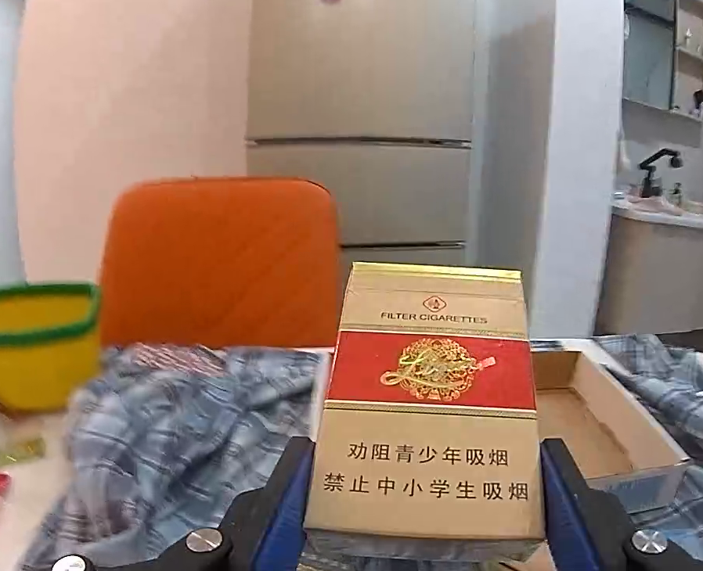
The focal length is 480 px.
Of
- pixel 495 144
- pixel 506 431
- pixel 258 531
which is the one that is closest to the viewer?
pixel 258 531

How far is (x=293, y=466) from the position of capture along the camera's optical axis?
3.97 inches

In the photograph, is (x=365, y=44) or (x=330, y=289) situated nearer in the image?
(x=330, y=289)

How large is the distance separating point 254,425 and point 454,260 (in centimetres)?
87.9

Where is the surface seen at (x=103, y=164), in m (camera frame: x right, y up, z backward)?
(-0.847, 0.415, -1.443)

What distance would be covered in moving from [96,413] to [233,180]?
41.3 cm

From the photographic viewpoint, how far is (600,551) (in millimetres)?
64

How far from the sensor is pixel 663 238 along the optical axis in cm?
128.8

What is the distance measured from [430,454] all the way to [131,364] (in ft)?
1.238

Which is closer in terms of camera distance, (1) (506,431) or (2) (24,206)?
(1) (506,431)

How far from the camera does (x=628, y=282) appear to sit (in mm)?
1352

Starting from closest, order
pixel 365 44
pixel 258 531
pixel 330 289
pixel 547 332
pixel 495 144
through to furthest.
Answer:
pixel 258 531 → pixel 330 289 → pixel 365 44 → pixel 547 332 → pixel 495 144

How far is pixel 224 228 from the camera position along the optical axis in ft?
2.011

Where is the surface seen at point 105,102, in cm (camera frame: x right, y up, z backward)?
(-84.1, 61.9, -138.4)

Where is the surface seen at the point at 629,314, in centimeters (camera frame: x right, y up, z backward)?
(89.0, -8.1, -136.8)

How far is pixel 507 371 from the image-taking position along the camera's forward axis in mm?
122

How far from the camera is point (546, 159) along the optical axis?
1197mm

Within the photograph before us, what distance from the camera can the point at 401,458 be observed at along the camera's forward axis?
0.108 meters

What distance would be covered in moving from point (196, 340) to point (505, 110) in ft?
4.045

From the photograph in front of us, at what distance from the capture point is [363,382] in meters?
0.124

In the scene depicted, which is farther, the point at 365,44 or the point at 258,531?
the point at 365,44

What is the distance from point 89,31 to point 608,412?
1770 millimetres

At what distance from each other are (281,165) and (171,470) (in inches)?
33.41
